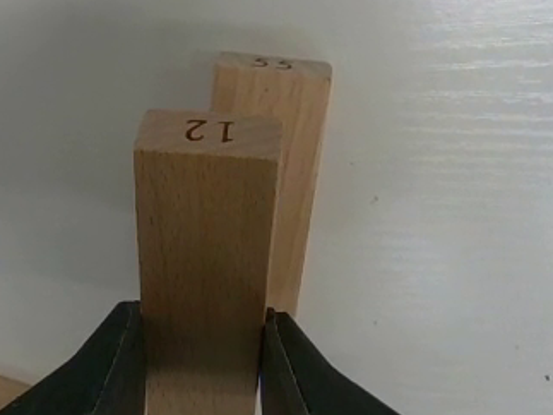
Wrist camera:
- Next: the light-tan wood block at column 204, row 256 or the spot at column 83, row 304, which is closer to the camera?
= light-tan wood block at column 204, row 256
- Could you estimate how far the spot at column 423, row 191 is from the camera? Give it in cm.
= 16.3
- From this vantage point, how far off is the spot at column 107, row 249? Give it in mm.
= 177
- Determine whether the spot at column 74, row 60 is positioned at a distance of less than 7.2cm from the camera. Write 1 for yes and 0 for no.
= 0
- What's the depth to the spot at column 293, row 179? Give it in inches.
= 5.9
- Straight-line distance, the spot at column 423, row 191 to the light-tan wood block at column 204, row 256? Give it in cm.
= 6.4
